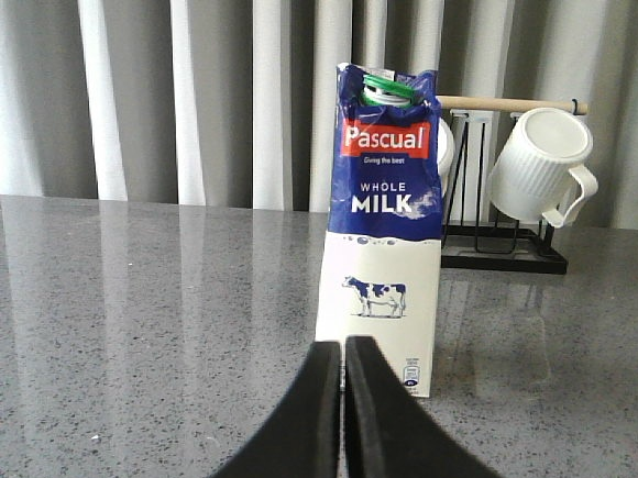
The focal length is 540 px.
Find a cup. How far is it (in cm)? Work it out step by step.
Pixel: (546, 151)
Opposite edges: (524, 220), (575, 118)
Size in the image = √((575 - 524)² + (220 - 118)²) = 114 px
Physical size ≈ 11.4 cm
Distance from the camera = focal length × physical size / size in the image = 540 × 11.4 / 114 = 54.0 cm
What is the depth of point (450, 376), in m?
0.371
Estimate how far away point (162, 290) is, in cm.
48.2
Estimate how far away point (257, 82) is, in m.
0.718
